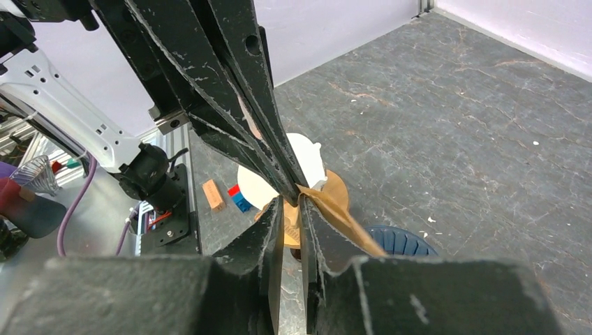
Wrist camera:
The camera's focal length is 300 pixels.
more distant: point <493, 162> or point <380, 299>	point <493, 162>
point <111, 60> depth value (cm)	69
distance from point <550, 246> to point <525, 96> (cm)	28
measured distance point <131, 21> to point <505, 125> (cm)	54
